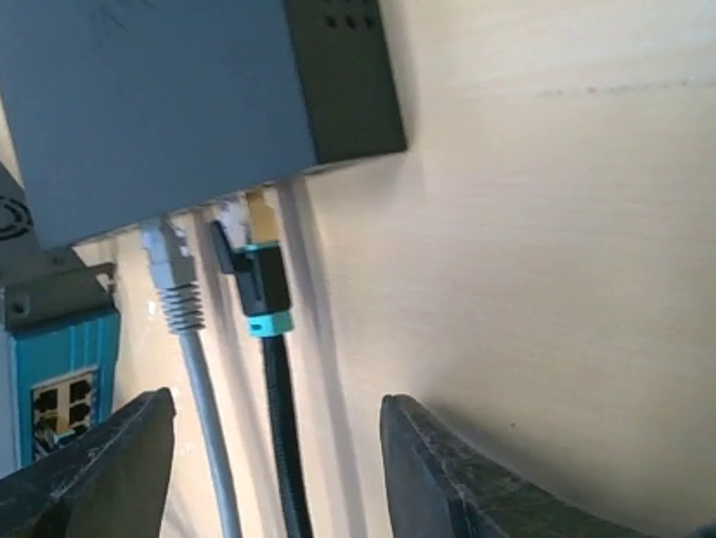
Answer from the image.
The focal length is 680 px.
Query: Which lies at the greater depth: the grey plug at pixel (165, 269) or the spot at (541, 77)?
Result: the grey plug at pixel (165, 269)
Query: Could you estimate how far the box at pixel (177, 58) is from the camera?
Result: 0.146m
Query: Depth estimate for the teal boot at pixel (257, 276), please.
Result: 0.158m
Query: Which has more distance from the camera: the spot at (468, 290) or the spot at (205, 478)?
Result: the spot at (205, 478)
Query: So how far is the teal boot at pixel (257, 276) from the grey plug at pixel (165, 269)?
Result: 0.043m
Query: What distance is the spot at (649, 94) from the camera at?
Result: 0.105m
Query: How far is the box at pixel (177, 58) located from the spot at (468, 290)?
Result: 0.079m
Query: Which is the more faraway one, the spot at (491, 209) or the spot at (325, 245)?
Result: the spot at (325, 245)
